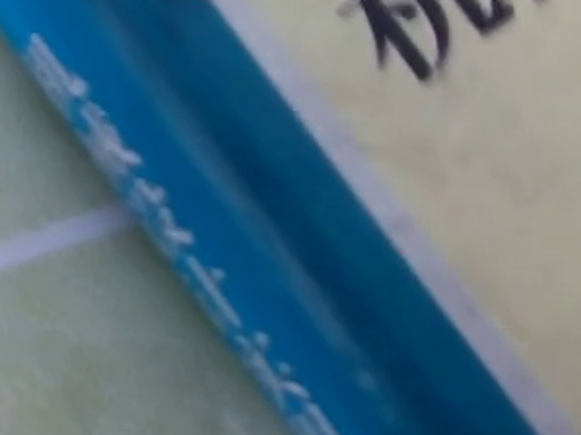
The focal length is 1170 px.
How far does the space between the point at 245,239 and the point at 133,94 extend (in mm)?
20

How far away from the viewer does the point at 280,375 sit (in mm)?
130

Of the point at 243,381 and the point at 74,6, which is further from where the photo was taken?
the point at 243,381

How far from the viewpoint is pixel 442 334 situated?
4.99 inches

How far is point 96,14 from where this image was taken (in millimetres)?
130

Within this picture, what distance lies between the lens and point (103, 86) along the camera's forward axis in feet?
0.43

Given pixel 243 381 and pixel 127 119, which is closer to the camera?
pixel 127 119

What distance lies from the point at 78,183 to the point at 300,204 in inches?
1.51

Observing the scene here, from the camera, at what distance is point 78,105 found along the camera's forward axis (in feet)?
0.44

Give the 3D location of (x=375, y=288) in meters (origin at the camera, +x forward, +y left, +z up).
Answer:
(0.127, -0.009, -0.008)

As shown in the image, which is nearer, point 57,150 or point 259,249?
point 259,249

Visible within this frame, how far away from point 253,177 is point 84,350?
0.117ft

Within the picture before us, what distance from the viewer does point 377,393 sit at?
0.13 m

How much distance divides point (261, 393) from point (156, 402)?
0.045 feet

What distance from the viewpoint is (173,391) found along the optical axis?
14.8 centimetres

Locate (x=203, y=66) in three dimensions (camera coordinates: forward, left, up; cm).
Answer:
(13.0, 1.0, 1.6)

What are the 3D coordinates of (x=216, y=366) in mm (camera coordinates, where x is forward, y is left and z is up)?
(150, 9, -19)

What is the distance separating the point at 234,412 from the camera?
149 mm

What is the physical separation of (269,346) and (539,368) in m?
0.03

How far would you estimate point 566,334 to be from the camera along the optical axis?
13.0 cm

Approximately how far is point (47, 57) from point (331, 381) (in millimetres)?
49
